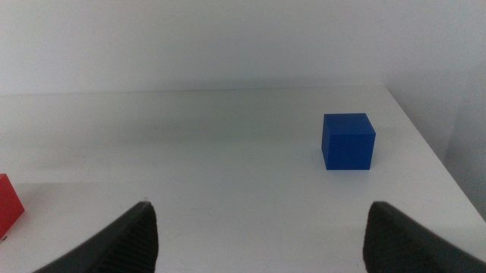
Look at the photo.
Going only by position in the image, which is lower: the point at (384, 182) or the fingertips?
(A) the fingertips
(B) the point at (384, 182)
(A) the fingertips
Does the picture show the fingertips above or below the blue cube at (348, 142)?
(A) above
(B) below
(B) below
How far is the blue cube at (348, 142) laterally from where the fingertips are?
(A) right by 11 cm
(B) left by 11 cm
(A) right by 11 cm
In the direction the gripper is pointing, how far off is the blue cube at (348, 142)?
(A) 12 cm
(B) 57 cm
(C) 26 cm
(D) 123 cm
(C) 26 cm
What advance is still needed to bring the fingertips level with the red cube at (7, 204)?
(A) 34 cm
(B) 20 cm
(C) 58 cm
(B) 20 cm
